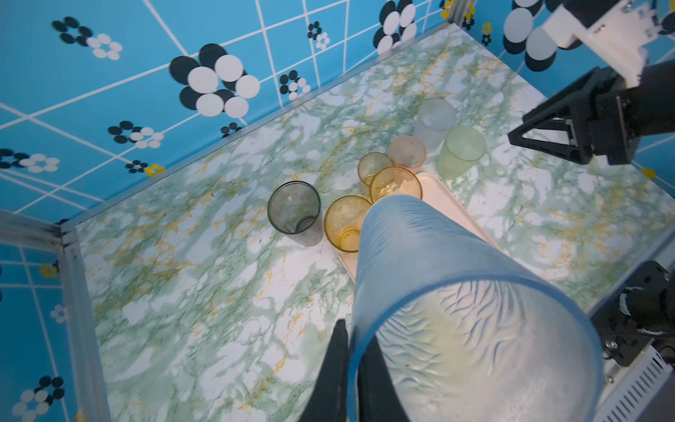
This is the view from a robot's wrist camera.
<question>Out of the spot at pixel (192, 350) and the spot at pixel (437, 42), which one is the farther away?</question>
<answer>spot at pixel (437, 42)</answer>
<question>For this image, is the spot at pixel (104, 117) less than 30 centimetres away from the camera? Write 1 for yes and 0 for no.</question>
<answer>0</answer>
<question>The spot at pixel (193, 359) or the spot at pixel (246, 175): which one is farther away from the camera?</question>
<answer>spot at pixel (246, 175)</answer>
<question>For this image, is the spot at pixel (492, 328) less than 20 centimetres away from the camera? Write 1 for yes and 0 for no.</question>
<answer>1</answer>
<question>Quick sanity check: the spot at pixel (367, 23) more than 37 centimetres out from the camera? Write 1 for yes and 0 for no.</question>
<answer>1</answer>
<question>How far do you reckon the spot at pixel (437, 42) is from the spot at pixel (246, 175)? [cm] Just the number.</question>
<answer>64.9</answer>
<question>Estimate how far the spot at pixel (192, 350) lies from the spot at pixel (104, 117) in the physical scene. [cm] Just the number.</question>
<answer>43.3</answer>
